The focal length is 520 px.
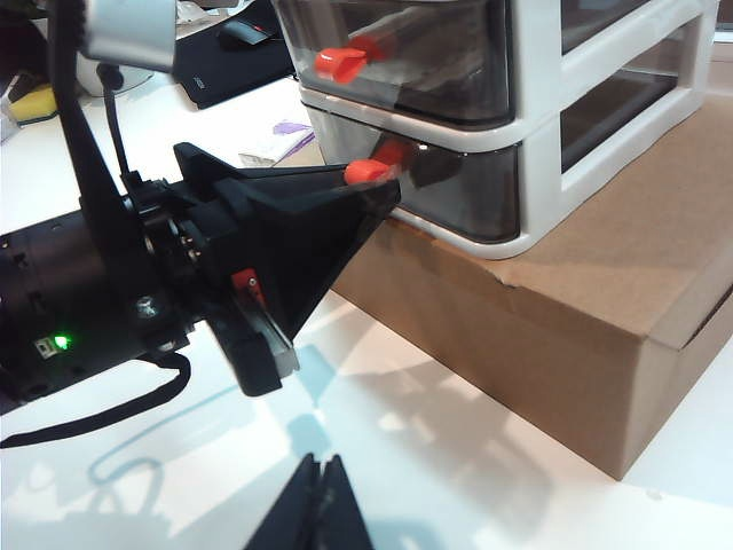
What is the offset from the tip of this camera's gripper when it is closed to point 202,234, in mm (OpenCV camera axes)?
(-46, -50, 71)

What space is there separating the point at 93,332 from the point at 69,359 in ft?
0.040

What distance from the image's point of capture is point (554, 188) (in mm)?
208

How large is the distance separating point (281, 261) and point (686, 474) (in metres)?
0.192

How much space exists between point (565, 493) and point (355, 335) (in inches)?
5.88

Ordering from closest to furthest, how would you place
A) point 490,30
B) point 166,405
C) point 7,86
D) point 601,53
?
1. point 490,30
2. point 601,53
3. point 166,405
4. point 7,86

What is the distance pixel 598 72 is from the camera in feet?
0.639

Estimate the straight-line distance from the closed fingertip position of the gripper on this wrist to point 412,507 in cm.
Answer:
16.0

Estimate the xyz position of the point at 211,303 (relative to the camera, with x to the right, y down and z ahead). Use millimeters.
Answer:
(-54, 10, 174)

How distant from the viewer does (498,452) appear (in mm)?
248

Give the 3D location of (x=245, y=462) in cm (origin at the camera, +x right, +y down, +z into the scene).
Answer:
(-6.7, 10.0, 27.6)

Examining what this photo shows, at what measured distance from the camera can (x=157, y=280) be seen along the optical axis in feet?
0.566

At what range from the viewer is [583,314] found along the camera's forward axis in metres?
0.183

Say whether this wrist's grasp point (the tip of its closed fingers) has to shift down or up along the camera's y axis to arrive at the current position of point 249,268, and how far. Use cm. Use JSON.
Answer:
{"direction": "up", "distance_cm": 3.9}

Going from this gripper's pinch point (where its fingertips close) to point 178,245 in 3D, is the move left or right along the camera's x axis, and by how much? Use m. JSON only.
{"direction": "left", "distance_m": 0.055}

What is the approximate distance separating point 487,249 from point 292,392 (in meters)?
0.153

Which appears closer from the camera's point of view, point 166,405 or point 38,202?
point 166,405

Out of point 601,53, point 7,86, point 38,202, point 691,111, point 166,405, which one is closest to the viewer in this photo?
point 601,53

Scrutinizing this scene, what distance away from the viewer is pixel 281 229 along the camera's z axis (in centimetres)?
19.1

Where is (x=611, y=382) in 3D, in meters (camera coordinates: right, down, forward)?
(0.087, 0.040, 0.192)

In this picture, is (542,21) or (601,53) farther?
(601,53)

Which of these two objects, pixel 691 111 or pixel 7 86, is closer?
pixel 691 111

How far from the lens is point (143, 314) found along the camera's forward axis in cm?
17.4

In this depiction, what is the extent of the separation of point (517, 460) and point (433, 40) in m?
0.184

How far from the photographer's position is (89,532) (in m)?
0.265

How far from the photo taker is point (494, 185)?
0.198 meters

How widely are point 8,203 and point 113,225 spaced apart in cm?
58.2
